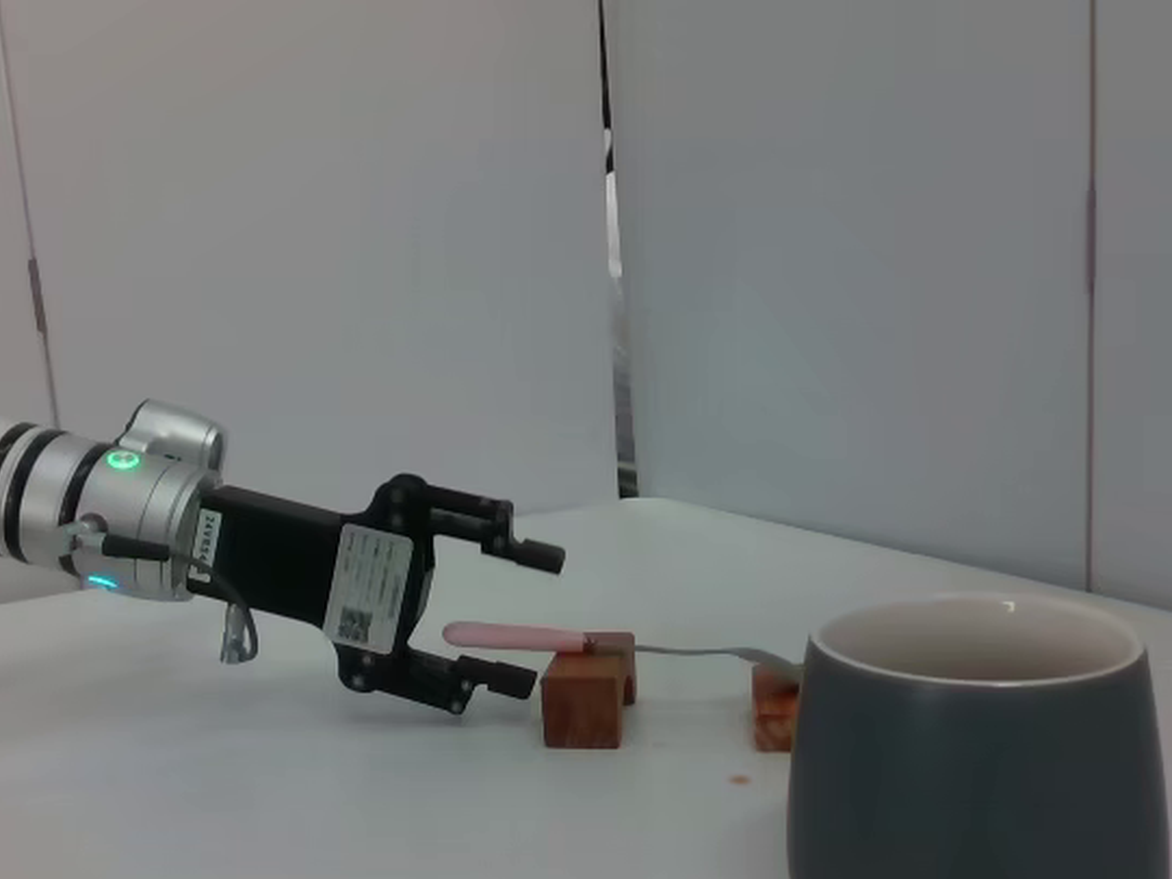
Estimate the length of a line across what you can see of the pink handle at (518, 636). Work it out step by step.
Actual size ≈ 6.0 cm
Edge pixels: (442, 633), (587, 640)
Size in the image = √((587 - 442)² + (640 - 633)²) = 145 px
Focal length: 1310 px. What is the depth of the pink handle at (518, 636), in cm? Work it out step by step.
Distance from the camera = focal length × actual size / size in the image = 1310 × 6.0 / 145 = 54.2 cm
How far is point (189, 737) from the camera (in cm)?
55.9
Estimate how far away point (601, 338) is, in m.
0.976
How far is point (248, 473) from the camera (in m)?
0.890
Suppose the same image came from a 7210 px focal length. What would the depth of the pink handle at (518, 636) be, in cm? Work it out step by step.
Distance from the camera = focal length × actual size / size in the image = 7210 × 6.0 / 145 = 298.3 cm
